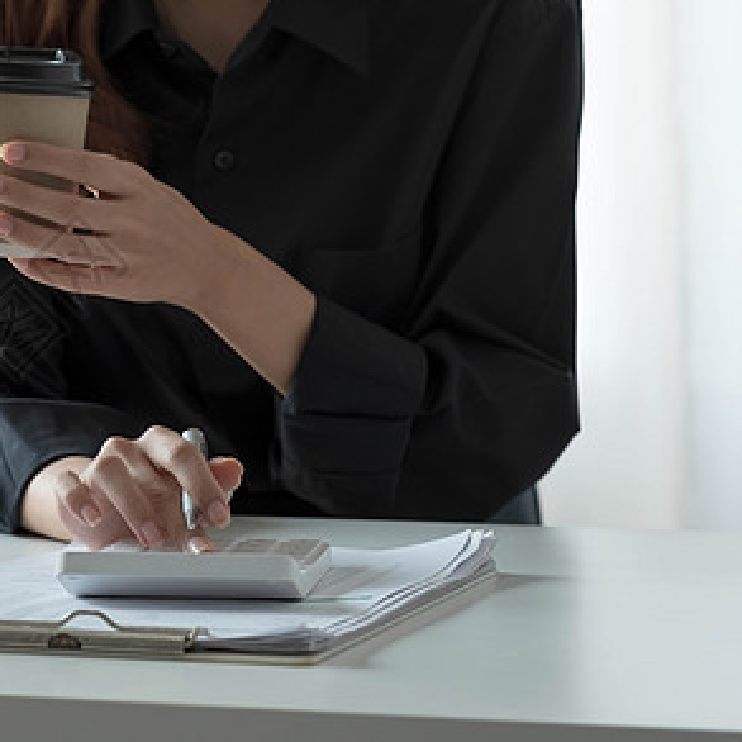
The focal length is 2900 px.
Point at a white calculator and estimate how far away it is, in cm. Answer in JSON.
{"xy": [198, 571], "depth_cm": 142.4}
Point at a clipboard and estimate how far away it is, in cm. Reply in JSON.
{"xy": [122, 634], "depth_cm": 133.8}
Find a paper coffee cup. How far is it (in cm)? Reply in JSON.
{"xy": [1, 120], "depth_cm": 156.5}
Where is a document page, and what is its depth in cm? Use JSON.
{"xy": [221, 621], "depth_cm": 138.6}
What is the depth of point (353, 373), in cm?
186.3
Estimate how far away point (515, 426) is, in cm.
195.7
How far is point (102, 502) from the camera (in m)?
1.615
